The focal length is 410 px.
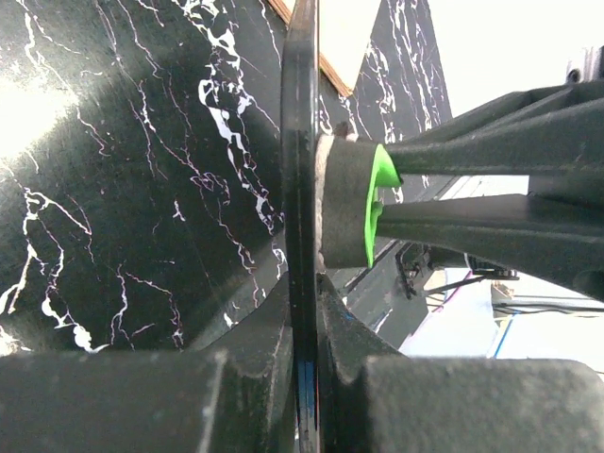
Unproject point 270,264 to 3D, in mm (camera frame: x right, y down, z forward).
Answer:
(-28, 34, 361)

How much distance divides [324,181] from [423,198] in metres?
0.544

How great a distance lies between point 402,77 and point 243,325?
571 millimetres

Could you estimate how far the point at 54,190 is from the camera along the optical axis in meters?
0.234

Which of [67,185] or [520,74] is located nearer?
[67,185]

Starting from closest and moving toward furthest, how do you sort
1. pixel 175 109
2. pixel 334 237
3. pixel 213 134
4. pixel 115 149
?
pixel 334 237
pixel 115 149
pixel 175 109
pixel 213 134

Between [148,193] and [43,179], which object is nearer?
[43,179]

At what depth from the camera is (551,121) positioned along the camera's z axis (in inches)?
3.86

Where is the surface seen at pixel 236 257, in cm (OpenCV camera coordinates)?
(-5.3, 2.5, 33.2)

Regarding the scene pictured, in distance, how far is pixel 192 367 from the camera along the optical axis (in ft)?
0.108

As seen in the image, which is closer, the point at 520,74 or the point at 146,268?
the point at 146,268

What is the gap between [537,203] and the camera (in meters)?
0.130

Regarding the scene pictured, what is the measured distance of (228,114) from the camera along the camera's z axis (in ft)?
1.100

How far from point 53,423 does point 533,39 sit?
818 millimetres

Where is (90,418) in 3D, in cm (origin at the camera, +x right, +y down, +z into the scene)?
(-1.6, 1.4, 3.1)

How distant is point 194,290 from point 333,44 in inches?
11.69

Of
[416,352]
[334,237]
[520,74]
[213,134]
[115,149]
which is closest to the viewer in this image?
[334,237]

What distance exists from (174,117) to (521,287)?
31.53 inches

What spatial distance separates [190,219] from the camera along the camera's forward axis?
0.989 feet

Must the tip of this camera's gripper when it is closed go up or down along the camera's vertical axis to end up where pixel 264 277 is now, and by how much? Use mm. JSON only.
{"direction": "down", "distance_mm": 25}

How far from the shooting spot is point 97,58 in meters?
0.256

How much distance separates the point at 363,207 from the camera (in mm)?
104

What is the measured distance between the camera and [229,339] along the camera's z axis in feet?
0.280

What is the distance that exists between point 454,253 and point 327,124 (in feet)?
0.890

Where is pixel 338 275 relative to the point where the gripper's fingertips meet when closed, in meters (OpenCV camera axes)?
(0.039, 0.033, 0.292)

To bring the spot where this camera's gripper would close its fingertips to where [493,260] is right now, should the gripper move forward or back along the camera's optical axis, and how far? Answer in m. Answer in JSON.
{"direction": "back", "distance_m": 0.036}

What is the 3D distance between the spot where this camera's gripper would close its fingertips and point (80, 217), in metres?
0.164
